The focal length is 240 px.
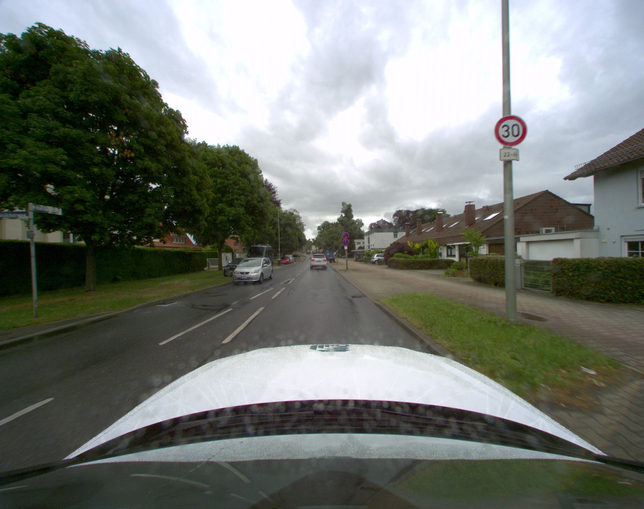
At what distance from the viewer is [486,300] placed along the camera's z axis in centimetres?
675

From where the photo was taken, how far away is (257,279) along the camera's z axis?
13.9m

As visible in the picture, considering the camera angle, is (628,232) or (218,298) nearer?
(218,298)

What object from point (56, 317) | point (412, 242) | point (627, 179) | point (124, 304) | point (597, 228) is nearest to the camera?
point (56, 317)

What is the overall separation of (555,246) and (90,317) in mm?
19636

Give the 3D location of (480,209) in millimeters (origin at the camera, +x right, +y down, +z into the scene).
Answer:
(17022, -4769, 26691)

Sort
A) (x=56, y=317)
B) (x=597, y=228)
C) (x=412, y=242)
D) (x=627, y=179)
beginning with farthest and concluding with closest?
(x=412, y=242) > (x=597, y=228) > (x=627, y=179) > (x=56, y=317)

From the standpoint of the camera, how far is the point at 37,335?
5.31m

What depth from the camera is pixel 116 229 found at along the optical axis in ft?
29.1

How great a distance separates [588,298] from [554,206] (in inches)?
713

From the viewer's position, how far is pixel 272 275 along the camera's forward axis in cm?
1635

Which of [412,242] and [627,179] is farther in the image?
[412,242]

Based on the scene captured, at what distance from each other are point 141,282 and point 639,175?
84.4 ft

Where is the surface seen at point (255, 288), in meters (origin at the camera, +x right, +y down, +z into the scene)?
(-3.42, 1.67, 11.58)

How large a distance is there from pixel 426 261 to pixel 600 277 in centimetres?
1540

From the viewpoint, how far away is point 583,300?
6330mm

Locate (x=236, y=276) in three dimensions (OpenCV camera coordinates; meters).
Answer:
(-5.94, 1.54, 15.86)

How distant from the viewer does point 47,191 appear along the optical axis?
7763 millimetres

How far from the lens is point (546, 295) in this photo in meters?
7.13

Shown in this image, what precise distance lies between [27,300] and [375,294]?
44.2 ft

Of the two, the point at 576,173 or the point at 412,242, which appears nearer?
the point at 576,173

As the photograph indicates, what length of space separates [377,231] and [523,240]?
139 ft

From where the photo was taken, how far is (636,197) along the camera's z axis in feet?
32.5
